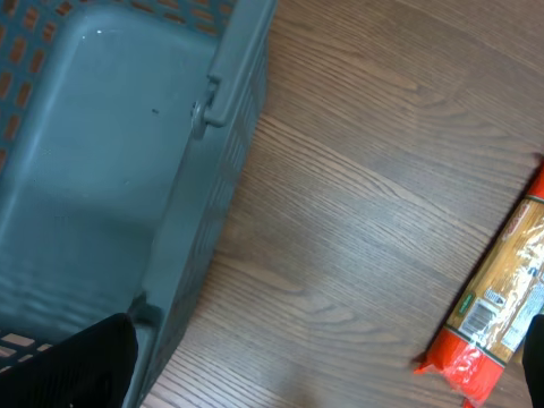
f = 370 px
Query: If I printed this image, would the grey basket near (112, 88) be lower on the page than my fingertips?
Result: No.
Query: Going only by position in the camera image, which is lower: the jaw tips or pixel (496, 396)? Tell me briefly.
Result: Pixel (496, 396) is lower in the camera image.
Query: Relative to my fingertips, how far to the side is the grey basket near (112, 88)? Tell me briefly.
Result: Maybe 0.242 metres to the left.
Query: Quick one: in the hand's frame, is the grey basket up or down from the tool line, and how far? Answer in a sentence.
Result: I'd say 0.008 metres up.
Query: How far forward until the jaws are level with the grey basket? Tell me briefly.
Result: 0.360 metres forward.
